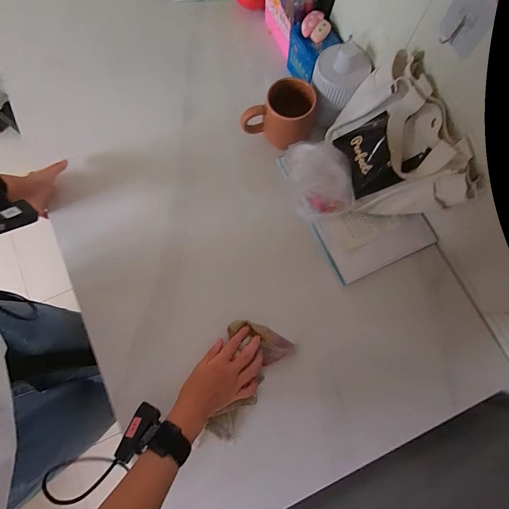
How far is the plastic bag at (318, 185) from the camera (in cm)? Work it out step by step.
Edges: (307, 142), (331, 214)
Physical span ≈ 12.5 cm
Span in the image = √((331 - 307)² + (214 - 142)²) = 76 px
Focal length ≈ 290 px
Depth = focal length × physical span / span in the image = 290 × 12.5 / 76 = 47.7 cm
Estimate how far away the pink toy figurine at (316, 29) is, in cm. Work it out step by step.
Edges: (322, 12), (304, 37)
Physical span ≈ 5.4 cm
Span in the image = √((322 - 304)² + (37 - 12)²) = 31 px
Depth = focal length × physical span / span in the image = 290 × 5.4 / 31 = 50.5 cm
